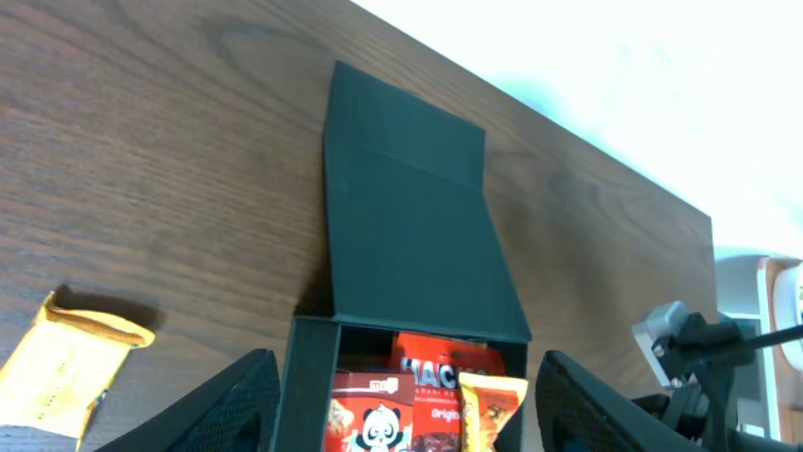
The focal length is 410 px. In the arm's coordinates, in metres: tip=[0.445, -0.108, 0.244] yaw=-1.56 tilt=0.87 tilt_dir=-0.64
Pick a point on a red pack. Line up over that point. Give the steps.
Red pack: at (369, 419)
Where the gripper would land: (201, 327)
Offset right in the picture ≈ 0.095 m
Offset up in the picture ≈ -0.060 m
Picture right, in the arm's axes = (cos(yaw), sin(yaw)) = (cos(-1.56), sin(-1.56)) = (0.011, -1.000)
Picture up, in the arm's axes = (-sin(yaw), cos(yaw)) = (1.000, 0.011)
Move = offset right · picture right + offset up · picture up = 0.095 · (0.011, -1.000) + (-0.060) · (1.000, 0.011) = (-0.059, -0.096) m
Goal = tip + move = (0.445, -0.108) + (-0.059, -0.096) = (0.386, -0.204) m
Distance to move = √((-0.059)² + (-0.096)²) = 0.113 m
Lined up already (within 0.02 m)? 0.113 ≥ 0.02, so no
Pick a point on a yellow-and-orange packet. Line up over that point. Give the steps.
Yellow-and-orange packet: at (494, 394)
Where the gripper would land: (201, 327)
Offset right in the picture ≈ 0.214 m
Offset up in the picture ≈ -0.056 m
Picture right, in the arm's axes = (cos(yaw), sin(yaw)) = (cos(-1.56), sin(-1.56)) = (0.011, -1.000)
Picture up, in the arm's axes = (-sin(yaw), cos(yaw)) = (1.000, 0.011)
Move = offset right · picture right + offset up · picture up = 0.214 · (0.011, -1.000) + (-0.056) · (1.000, 0.011) = (-0.054, -0.215) m
Goal = tip + move = (0.445, -0.108) + (-0.054, -0.215) = (0.391, -0.323) m
Distance to move = √((-0.054)² + (-0.215)²) = 0.222 m
Lined up already (within 0.02 m)? 0.222 ≥ 0.02, so no
